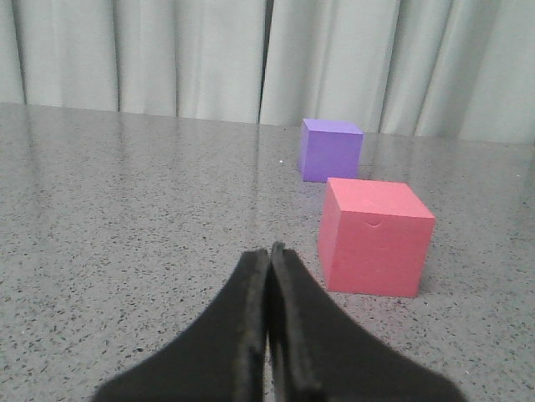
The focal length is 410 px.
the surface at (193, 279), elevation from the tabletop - 0 cm.
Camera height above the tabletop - 16 cm.
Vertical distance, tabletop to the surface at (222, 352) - 11 cm.
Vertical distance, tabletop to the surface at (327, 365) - 11 cm.
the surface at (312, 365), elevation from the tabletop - 11 cm.
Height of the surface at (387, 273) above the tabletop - 2 cm.
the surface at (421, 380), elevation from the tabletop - 12 cm.
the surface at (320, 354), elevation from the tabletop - 11 cm.
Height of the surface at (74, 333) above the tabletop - 0 cm.
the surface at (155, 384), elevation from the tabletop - 11 cm.
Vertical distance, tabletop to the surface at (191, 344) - 11 cm.
